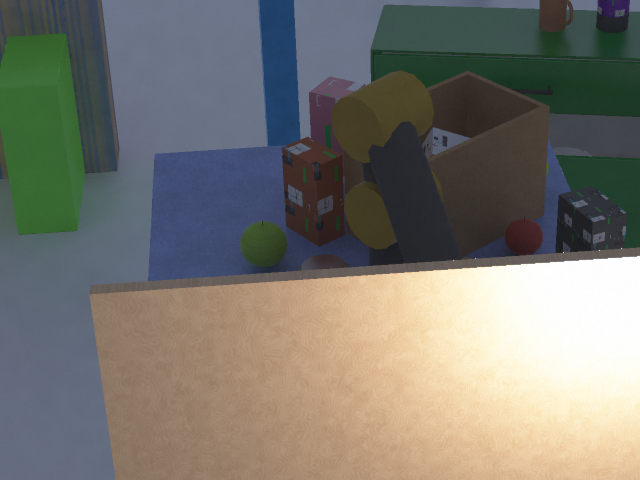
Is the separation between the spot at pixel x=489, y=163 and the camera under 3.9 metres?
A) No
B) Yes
B) Yes
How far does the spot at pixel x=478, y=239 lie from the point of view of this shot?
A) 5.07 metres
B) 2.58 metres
B) 2.58 metres
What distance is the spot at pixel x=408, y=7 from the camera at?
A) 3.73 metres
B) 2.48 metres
A) 3.73 metres
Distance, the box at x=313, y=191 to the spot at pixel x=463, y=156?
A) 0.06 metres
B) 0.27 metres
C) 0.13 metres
B) 0.27 metres
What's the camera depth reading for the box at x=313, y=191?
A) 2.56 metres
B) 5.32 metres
A) 2.56 metres
